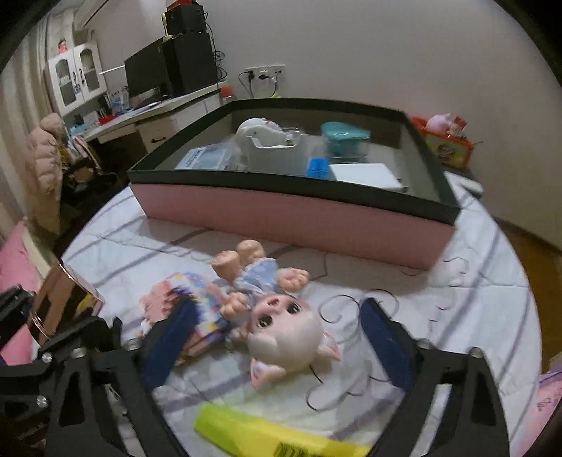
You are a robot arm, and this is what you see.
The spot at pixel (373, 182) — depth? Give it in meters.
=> 0.141
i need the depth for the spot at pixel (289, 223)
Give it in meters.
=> 0.147
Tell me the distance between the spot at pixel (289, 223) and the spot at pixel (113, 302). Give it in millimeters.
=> 158
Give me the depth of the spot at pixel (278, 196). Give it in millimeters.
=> 132
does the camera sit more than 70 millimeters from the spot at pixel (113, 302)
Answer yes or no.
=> Yes.
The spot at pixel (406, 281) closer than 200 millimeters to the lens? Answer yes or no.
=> Yes.
